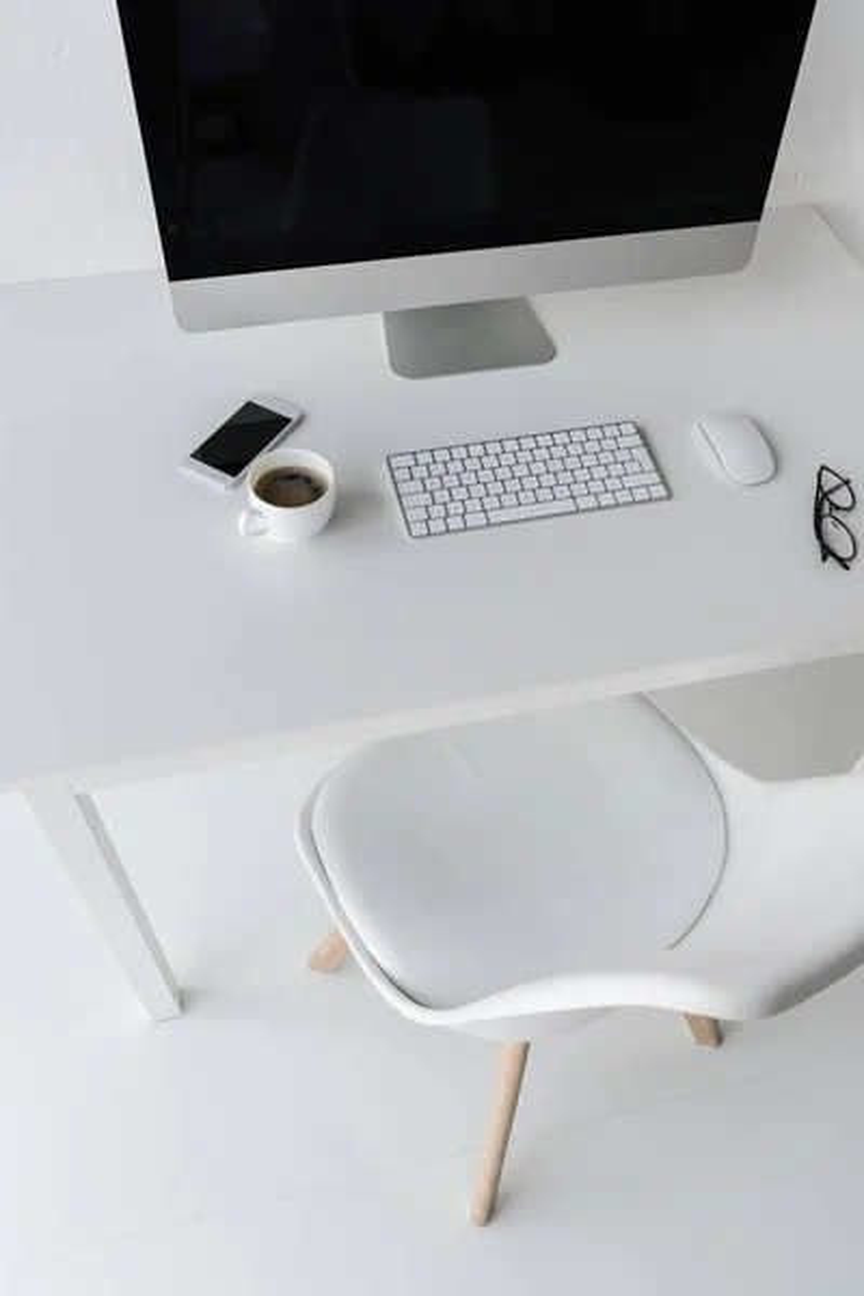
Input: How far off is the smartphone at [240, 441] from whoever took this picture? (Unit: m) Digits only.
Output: 1.70
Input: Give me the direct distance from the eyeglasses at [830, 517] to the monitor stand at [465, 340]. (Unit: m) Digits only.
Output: 0.45
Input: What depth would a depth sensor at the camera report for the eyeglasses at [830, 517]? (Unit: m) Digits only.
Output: 1.65
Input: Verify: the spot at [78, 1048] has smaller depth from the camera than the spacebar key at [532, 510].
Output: No.
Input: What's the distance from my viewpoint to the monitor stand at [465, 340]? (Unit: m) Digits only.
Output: 1.81
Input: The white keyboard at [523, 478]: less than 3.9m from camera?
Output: Yes.
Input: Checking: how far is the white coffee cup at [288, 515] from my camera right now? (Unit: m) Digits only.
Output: 1.59
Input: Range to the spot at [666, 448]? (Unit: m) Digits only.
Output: 1.72
